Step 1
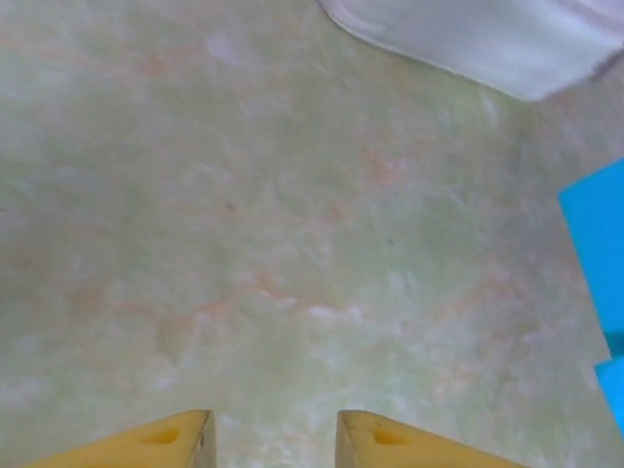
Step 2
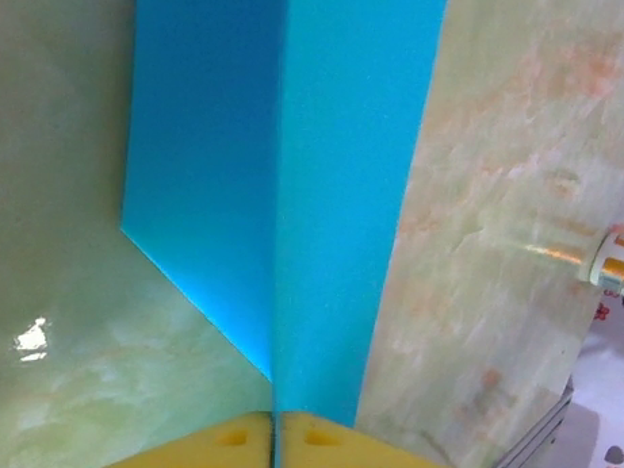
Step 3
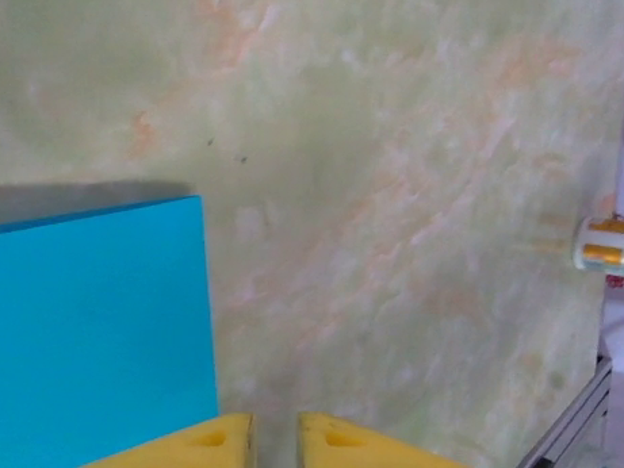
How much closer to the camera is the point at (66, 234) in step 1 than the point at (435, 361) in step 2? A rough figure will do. 5 cm
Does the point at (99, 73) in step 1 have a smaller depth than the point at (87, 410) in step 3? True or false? false
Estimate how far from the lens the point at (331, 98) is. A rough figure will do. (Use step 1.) 32 cm
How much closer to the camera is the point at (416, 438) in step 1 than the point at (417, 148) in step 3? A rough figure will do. 21 cm
